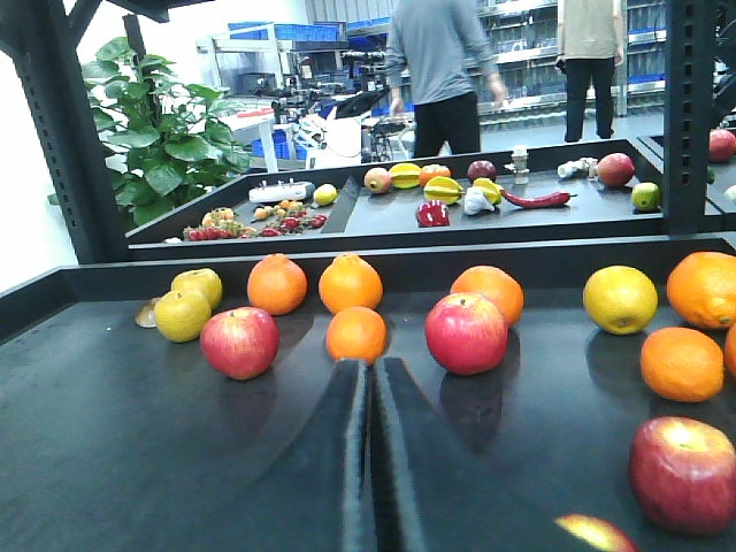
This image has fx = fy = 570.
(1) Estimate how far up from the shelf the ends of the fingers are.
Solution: The drop is 11.6 inches.
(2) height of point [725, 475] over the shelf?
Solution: It's 2.5 inches up.
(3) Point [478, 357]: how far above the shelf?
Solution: It's 1.3 inches up.
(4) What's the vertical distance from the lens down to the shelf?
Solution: It's 14.3 inches up.
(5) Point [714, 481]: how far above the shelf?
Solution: It's 2.4 inches up.
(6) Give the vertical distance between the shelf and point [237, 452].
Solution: Its height is 0.0 inches.
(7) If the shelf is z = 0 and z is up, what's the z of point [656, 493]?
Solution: Its height is 1.8 inches.
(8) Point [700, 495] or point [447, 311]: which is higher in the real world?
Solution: It's point [447, 311].
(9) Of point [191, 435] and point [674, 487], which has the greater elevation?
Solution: Point [674, 487] is higher.
